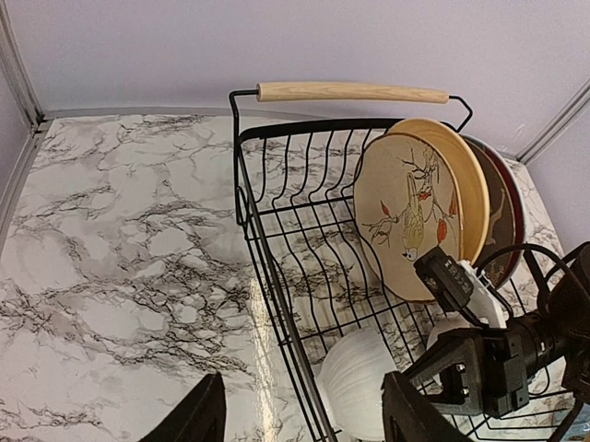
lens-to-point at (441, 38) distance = 42.6 centimetres
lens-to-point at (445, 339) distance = 23.2 centimetres
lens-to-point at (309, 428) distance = 30.5 centimetres
